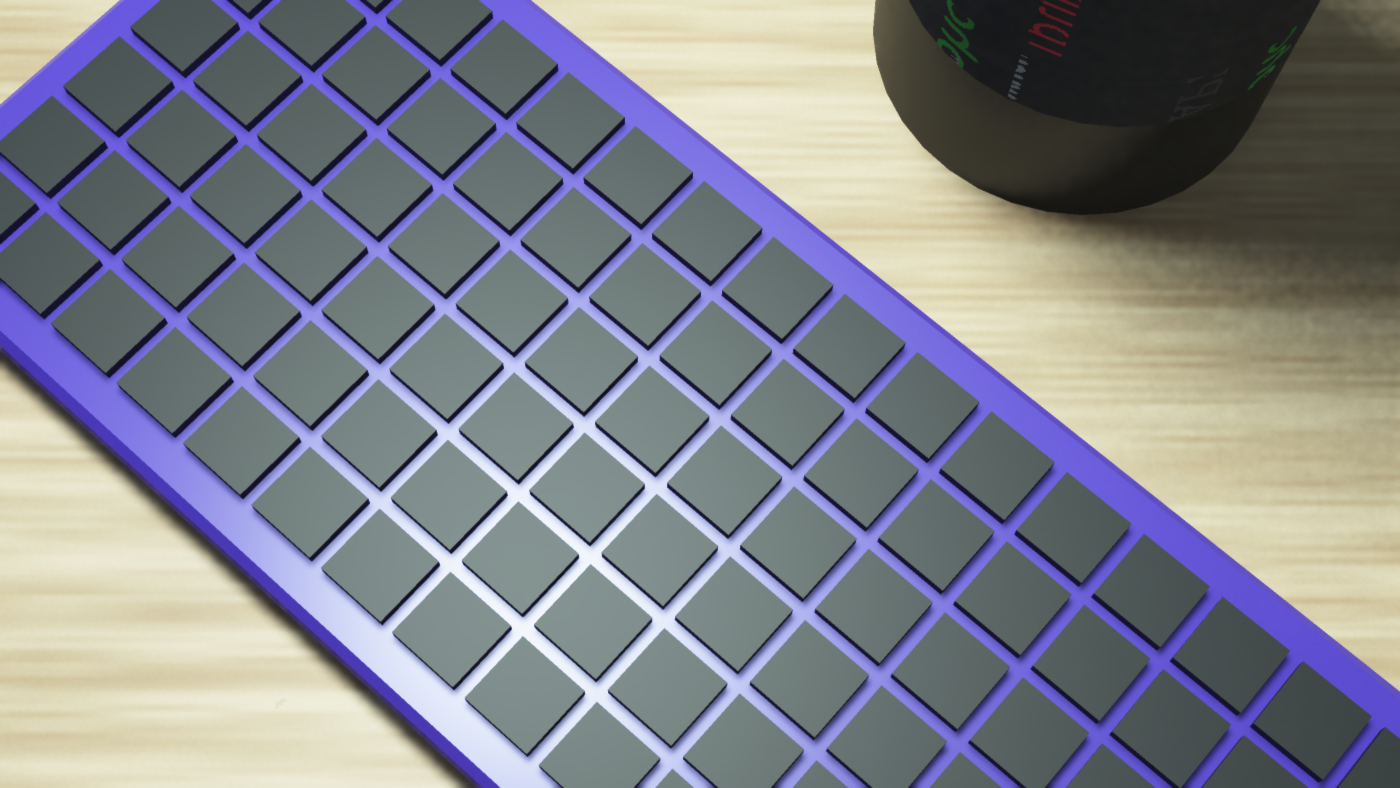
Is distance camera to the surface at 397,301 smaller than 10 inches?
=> No.
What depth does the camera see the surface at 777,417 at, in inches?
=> It's 16.4 inches away.
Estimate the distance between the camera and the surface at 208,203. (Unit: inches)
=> Approximately 17.0 inches.
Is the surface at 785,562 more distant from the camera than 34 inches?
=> No.
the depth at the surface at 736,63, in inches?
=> 18.3 inches from the camera.
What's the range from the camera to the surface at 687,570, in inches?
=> It's 15.9 inches away.
